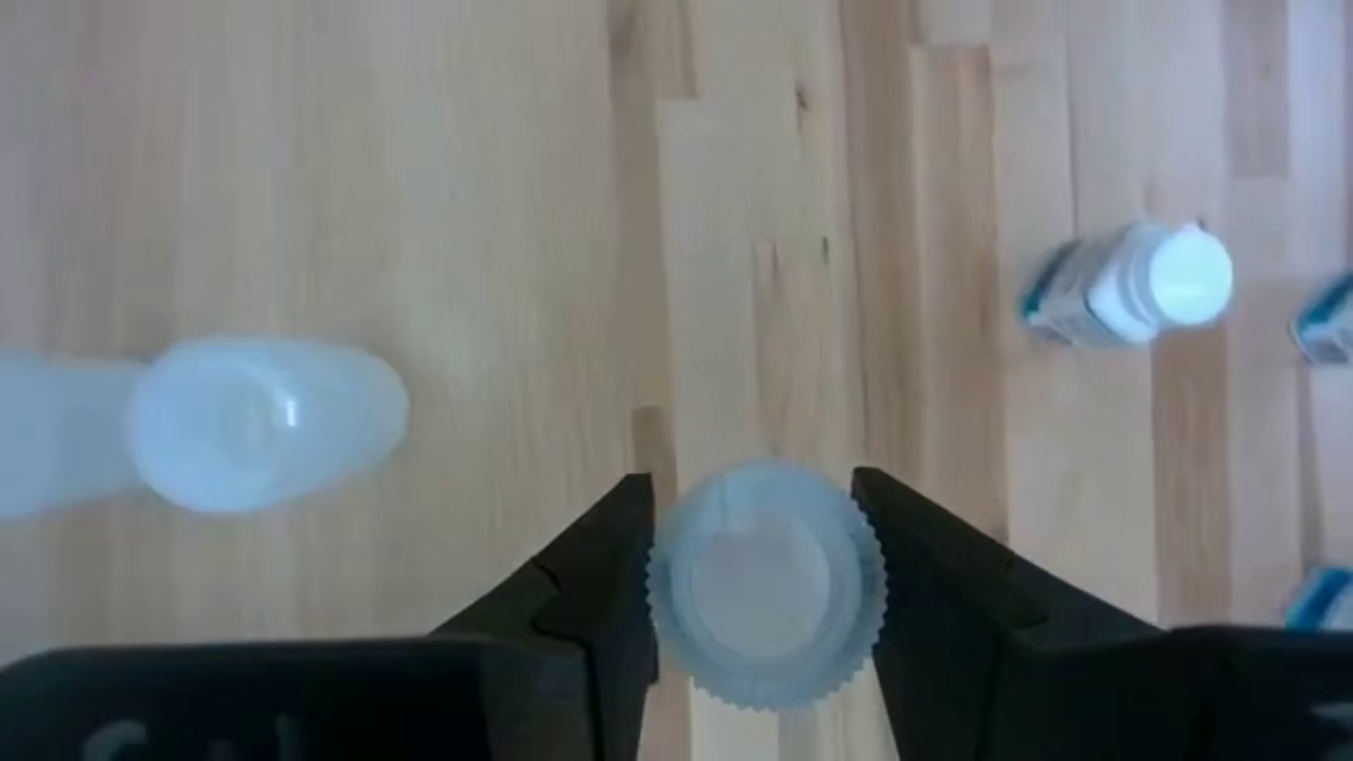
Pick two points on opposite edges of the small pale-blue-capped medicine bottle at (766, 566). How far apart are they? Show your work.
Physical span ~ 3.1 cm
Opposite edges: (766, 461), (766, 709)
Apparent span = 709 - 461 = 248 px
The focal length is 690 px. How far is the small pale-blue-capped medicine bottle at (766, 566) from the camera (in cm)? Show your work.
Distance = focal length * physical span / apparent span = 690 * 3.1 / 248 = 8.6 cm
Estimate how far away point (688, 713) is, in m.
0.338
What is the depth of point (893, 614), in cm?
8.4
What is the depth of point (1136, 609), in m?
0.369
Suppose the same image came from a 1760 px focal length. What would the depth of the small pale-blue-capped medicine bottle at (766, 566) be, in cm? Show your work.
Distance = focal length * physical span / apparent span = 1760 * 3.1 / 248 = 22.0 cm
